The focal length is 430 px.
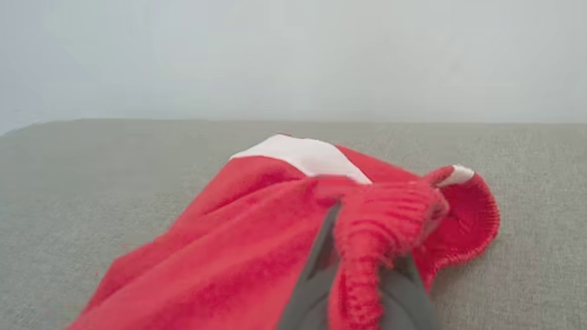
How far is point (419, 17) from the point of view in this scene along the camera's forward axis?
0.463m

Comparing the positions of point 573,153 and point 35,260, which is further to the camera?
point 35,260

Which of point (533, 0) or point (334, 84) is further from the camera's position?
point (334, 84)

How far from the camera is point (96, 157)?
0.441m

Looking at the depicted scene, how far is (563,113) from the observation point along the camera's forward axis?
17.22 inches

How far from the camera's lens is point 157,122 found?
1.676 ft

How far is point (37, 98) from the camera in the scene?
0.813m

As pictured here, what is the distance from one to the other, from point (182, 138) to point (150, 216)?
135mm

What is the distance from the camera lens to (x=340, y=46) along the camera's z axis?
0.520m

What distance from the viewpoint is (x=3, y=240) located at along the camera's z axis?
1.120 feet

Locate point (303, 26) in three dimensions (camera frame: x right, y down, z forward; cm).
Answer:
(1.4, -16.6, 52.9)

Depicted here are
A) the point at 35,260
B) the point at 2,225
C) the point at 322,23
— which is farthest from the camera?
the point at 322,23

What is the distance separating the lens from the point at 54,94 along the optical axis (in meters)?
0.787

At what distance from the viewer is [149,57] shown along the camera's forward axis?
2.162 ft

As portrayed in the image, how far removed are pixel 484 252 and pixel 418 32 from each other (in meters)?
0.327

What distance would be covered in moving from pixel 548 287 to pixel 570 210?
6.5 cm

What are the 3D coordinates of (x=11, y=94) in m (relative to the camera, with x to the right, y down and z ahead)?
(-0.481, -0.119, 0.837)

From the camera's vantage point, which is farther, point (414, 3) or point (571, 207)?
point (414, 3)

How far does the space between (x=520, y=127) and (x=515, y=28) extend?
151 millimetres

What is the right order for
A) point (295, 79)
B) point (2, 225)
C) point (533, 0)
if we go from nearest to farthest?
point (2, 225), point (533, 0), point (295, 79)

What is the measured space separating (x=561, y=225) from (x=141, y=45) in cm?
60.1

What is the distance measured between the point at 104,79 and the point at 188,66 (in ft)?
0.539

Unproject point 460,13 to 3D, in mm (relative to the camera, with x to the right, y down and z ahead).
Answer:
(177, -163, 440)
